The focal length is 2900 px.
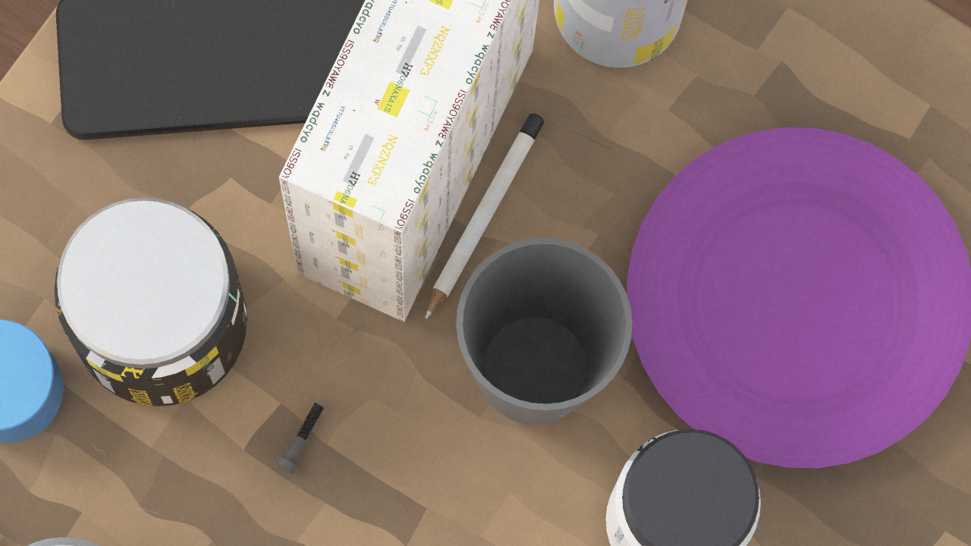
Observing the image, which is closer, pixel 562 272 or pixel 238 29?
pixel 562 272

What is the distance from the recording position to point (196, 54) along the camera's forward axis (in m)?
1.466

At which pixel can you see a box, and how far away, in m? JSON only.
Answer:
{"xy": [400, 141], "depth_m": 1.264}

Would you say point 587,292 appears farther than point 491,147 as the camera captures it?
No

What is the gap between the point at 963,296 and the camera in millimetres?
1438

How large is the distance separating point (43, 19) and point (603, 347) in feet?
2.779

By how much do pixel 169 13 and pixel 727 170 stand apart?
0.961ft

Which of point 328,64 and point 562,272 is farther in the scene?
point 328,64

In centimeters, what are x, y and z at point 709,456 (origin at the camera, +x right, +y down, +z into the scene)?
(10.4, 8.5, 133.9)

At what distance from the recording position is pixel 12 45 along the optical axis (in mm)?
2111

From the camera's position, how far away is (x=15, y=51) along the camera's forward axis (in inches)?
83.07

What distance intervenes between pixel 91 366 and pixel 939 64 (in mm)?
458

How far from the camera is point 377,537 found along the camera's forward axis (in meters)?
1.424

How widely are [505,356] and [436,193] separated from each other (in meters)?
0.143

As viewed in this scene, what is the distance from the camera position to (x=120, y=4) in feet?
4.825

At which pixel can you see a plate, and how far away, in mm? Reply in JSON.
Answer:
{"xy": [800, 296], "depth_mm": 1450}

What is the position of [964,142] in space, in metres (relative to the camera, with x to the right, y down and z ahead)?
(0.243, -0.066, 1.474)

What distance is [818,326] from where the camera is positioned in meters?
1.447

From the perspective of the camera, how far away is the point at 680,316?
144.2cm
